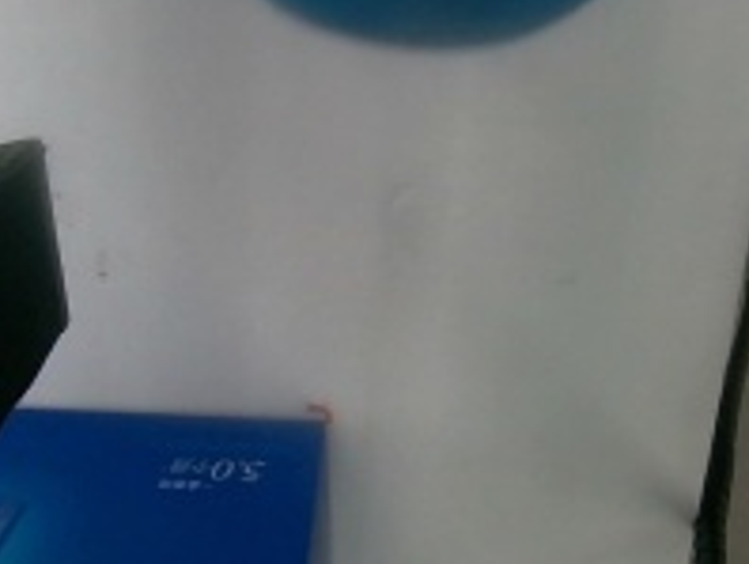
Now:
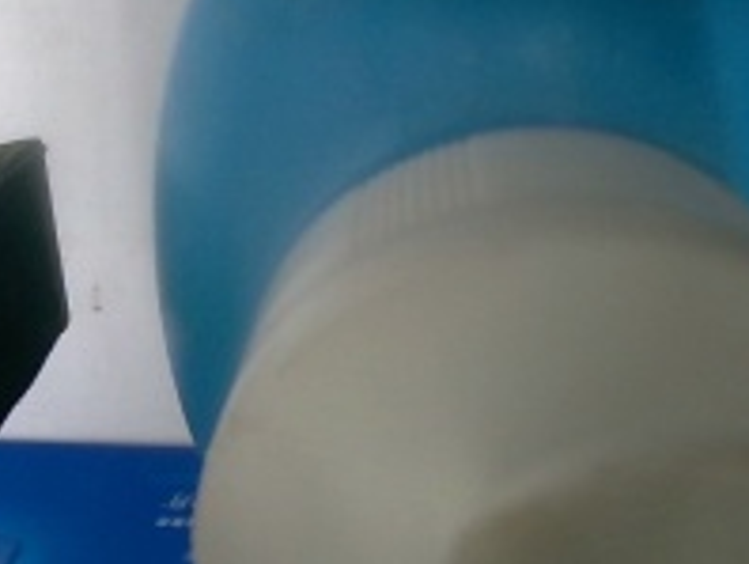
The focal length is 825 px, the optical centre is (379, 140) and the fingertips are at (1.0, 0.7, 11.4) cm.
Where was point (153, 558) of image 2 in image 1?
[158, 519]
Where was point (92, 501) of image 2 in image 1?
[96, 465]
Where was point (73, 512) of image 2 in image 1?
[78, 475]
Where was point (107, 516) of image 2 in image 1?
[112, 480]
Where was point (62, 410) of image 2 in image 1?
[65, 377]
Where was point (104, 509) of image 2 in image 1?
[108, 473]
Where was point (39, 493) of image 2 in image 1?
[44, 457]
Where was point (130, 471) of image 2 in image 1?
[134, 438]
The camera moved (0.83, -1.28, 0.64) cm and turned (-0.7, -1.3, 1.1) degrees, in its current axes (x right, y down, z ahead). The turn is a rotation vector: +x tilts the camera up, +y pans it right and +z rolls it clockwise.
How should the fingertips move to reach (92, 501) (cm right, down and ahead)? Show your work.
Same point in image 1: (96, 465)
Lens distortion: small
Without the rotation = (96, 465) rotated by (0.7, 1.3, -1.1) degrees = (124, 456)
Shift in y = 456 - 501 = -45 px
Pixels from centre = 456 - 140 = 316 px
Depth = (focal length * move down - pixels from centre * move ahead) / shift = (825 * (-1.28) - 316 * 0.64) / (-45) = (-1056 - 202.24) / (-45) = -1258.24 / (-45) = 28.0 cm
Right of the camera ~ -9.8 cm
Down from the camera ~ 12.4 cm
From the fingertips = (right, down, depth) - fingertips = (-9.8, 12.4, 28.0) - (1.0, 0.7, 11.4) = (-10.8, 11.7, 16.6) cm
Between the fingers? no
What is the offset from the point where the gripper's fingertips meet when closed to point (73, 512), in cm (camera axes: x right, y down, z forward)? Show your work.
Same point in image 1: (78, 475)
Lens distortion: small
Without the rotation = (78, 475) rotated by (0.7, 1.3, -1.1) degrees = (107, 466)
Shift in y = 466 - 512 = -46 px
Pixels from centre = 466 - 140 = 326 px
Depth = (focal length * move down - pixels from centre * move ahead) / shift = (825 * (-1.28) - 326 * 0.64) / (-46) = (-1056 - 208.64) / (-46) = -1264.64 / (-46) = 27.5 cm
Right of the camera ~ -10.3 cm
Down from the camera ~ 12.6 cm
From the fingertips = (right, down, depth) - fingertips = (-10.3, 12.6, 27.5) - (1.0, 0.7, 11.4) = (-11.3, 11.9, 16.1) cm
Between the fingers? no
